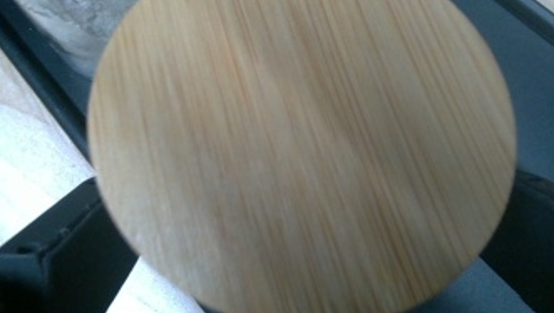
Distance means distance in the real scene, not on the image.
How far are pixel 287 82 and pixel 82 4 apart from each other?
0.101m

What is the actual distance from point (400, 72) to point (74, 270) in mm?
66

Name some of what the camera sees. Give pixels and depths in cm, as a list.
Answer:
- pale bamboo lid (303,143): 5.6 cm

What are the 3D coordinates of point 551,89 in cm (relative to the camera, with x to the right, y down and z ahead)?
(12.3, -3.0, 16.4)

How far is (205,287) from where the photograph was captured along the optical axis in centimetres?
4.8

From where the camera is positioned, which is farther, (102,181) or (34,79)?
(34,79)

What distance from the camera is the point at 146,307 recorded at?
138mm

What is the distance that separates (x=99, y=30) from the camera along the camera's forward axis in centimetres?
12.3

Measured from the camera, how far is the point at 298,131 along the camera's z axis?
0.184 ft

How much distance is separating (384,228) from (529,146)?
0.137 meters

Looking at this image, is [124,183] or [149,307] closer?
[124,183]

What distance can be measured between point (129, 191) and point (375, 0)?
2.07 inches

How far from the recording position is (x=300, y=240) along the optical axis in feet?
0.167

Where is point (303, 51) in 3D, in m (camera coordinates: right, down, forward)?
(0.004, -0.018, 0.061)

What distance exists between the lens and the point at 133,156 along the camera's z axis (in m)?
0.053

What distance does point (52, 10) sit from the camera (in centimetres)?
11.1

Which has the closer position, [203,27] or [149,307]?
[203,27]

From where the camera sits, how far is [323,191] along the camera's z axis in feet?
0.175
